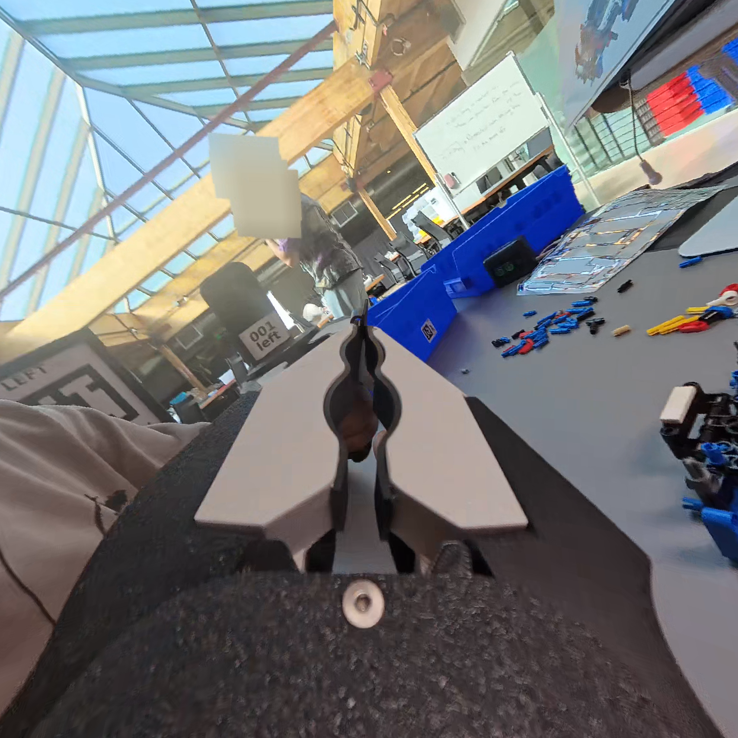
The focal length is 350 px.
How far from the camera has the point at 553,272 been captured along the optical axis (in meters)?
0.484

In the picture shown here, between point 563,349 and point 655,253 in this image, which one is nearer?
point 563,349

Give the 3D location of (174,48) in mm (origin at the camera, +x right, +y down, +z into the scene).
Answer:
(-2751, -4515, 4731)

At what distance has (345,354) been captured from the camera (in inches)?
4.48

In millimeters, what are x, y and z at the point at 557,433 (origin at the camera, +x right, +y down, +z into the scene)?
(131, 45, 248)

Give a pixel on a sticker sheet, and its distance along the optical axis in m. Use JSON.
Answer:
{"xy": [602, 241], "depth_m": 0.453}

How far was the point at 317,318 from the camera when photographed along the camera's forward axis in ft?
15.329

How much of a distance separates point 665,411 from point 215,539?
0.669 ft

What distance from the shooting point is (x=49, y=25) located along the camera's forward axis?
3.922 m

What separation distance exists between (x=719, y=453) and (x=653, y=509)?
0.039 m

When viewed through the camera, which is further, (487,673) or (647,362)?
(647,362)

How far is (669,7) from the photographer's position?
22.6 centimetres

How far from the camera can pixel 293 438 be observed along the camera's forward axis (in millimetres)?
82

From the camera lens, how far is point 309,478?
0.073 meters

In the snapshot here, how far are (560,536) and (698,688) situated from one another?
114mm

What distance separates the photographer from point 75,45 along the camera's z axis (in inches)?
167.21

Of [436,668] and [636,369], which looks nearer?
[436,668]

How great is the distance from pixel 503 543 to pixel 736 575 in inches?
5.40
